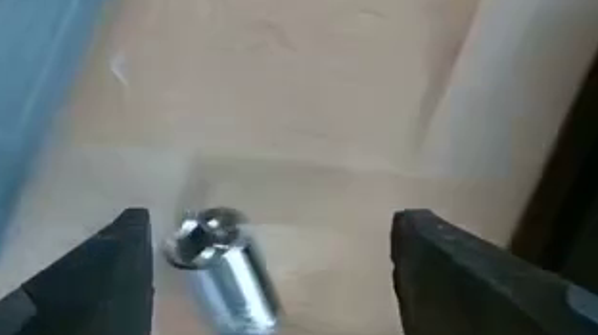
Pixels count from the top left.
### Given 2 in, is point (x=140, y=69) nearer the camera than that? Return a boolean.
False

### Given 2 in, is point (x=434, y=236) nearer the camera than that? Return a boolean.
False

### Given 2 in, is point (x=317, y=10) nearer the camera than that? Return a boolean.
False

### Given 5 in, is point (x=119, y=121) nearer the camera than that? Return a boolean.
True

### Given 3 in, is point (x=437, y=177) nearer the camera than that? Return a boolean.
False

